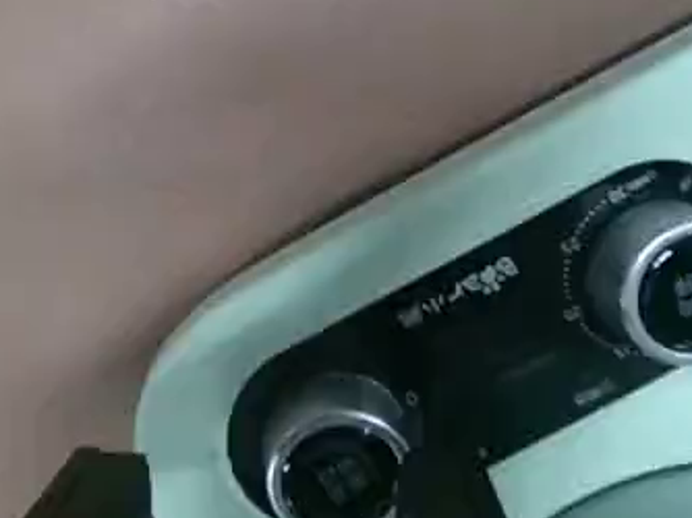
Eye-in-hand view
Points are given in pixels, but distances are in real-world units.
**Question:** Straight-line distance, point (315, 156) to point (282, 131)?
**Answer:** ~12 millimeters

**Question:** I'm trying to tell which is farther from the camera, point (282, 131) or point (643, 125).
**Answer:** point (282, 131)

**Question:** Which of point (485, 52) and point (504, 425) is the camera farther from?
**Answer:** point (485, 52)

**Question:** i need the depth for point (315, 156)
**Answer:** ~230 millimeters

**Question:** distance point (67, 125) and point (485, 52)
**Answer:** ~120 millimeters

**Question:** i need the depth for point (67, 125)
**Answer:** ~223 millimeters

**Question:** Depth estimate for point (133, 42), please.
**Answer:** ~219 millimeters

